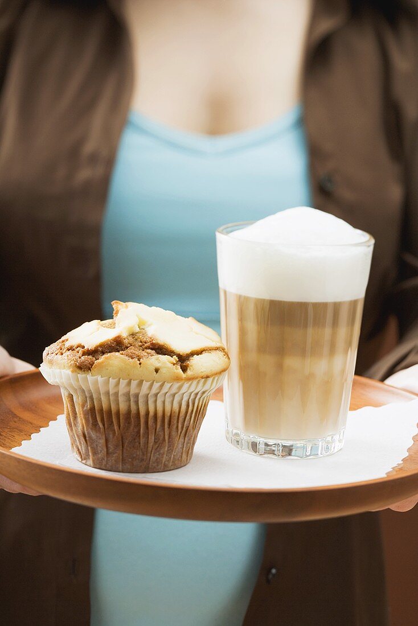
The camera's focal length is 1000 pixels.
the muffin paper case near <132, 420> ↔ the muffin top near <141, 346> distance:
4.1 cm
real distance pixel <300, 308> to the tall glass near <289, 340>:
1.7 cm
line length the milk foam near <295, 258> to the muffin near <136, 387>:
10.2 cm
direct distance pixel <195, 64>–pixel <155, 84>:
3.4 cm
